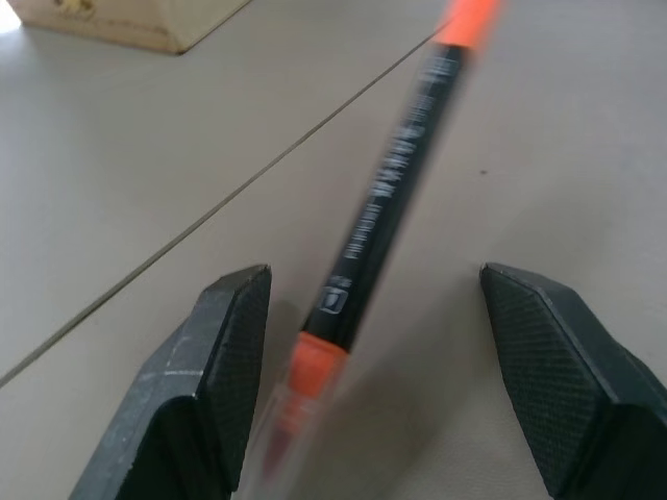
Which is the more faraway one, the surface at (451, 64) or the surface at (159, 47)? the surface at (159, 47)
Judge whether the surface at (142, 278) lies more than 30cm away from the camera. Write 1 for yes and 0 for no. 0
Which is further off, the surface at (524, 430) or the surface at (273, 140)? Probably the surface at (273, 140).
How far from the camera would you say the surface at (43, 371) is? Maybe 9.8cm.
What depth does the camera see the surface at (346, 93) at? The depth is 15.5cm.
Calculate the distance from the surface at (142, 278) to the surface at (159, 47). About 13.4cm.
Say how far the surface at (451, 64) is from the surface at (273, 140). That's roughly 6.5cm.
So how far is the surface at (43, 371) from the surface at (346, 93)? ~12.9cm
